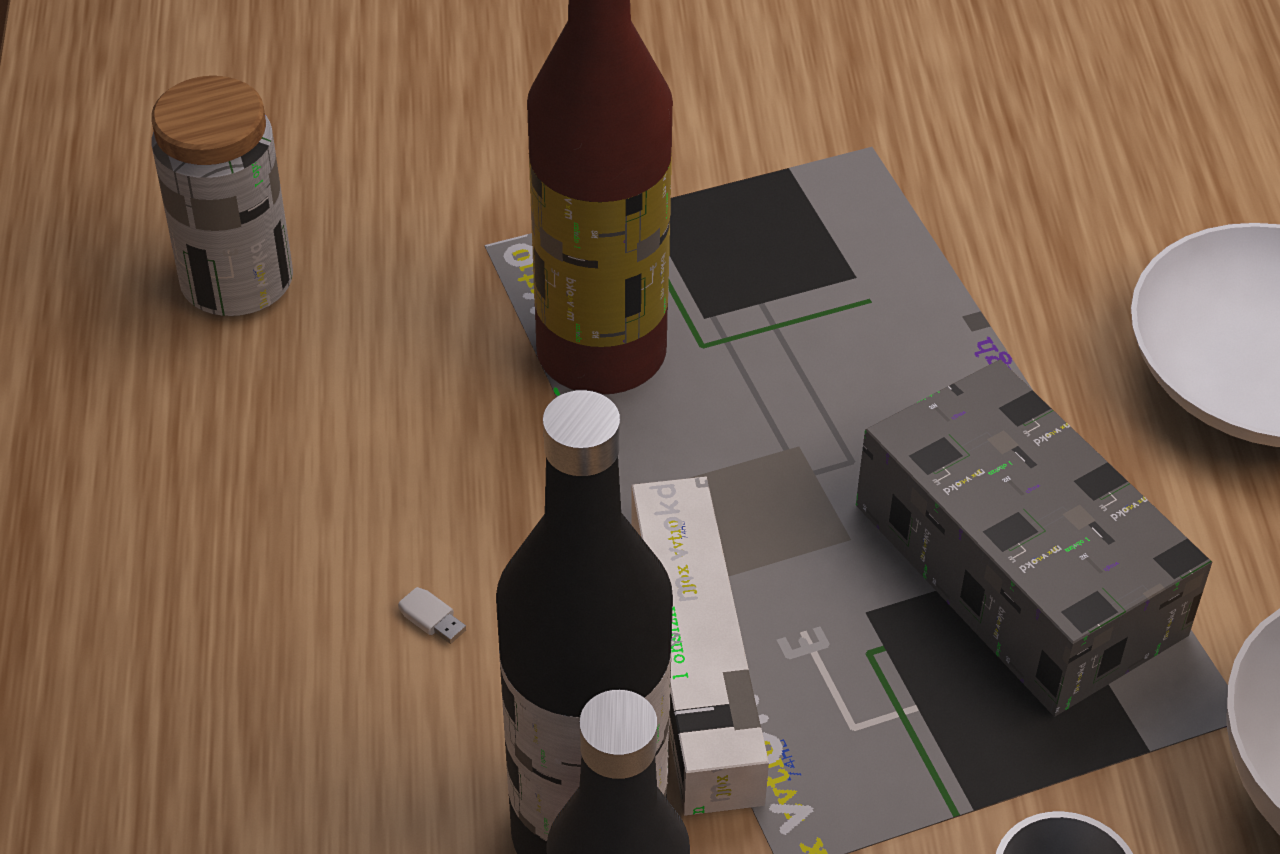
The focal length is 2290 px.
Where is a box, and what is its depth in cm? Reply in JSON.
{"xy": [703, 653], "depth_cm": 114.0}
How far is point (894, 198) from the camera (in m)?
1.42
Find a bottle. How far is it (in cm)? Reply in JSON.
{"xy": [577, 617], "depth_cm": 94.6}
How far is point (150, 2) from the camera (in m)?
1.54
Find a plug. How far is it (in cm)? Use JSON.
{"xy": [431, 615], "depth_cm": 119.6}
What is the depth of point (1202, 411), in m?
1.25
